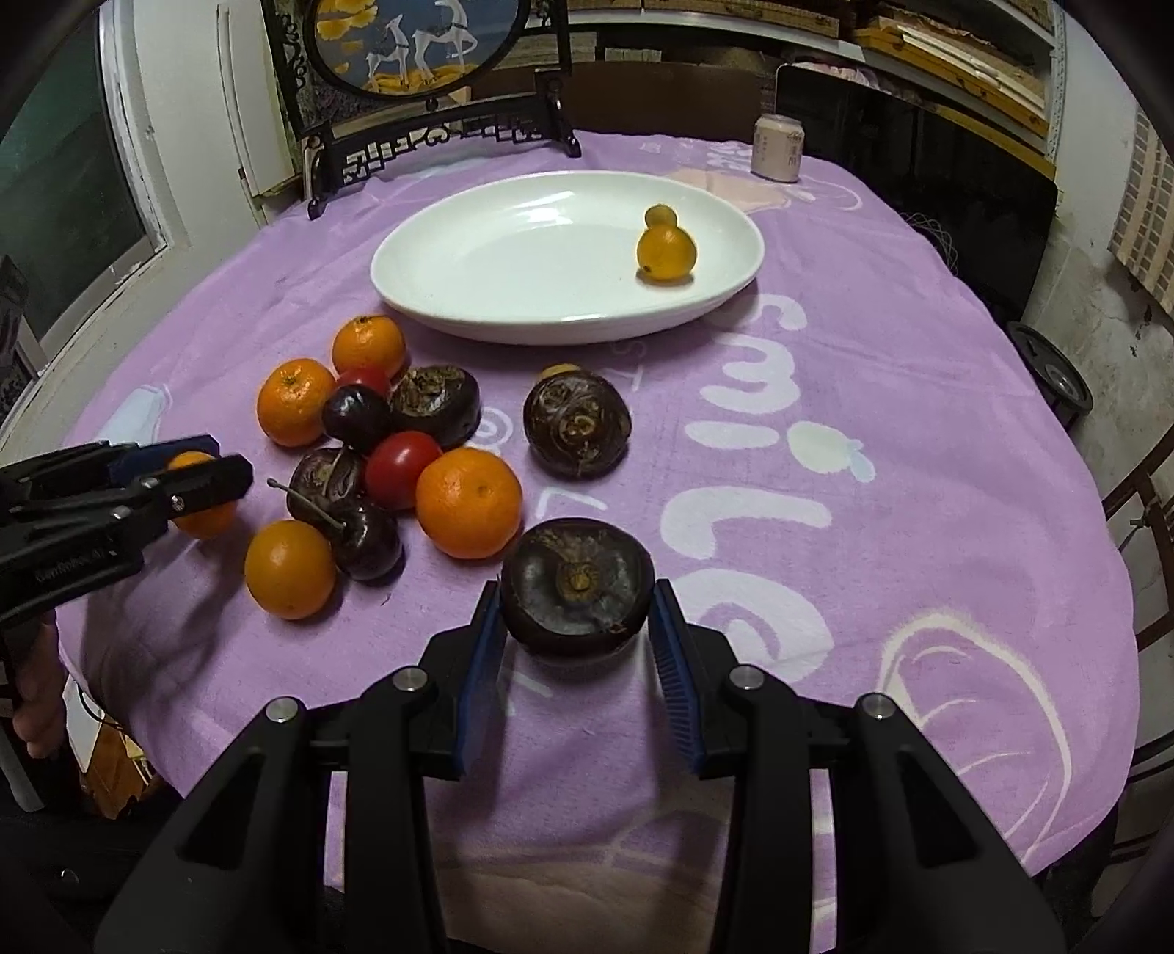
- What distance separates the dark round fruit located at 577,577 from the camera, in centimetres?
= 10.9
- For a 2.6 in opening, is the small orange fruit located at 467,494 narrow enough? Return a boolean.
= true
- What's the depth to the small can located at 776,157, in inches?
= 16.4
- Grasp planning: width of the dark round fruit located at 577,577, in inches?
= 1.5
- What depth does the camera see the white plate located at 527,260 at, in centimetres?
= 28.3
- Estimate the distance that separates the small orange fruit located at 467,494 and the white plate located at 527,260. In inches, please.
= 8.3
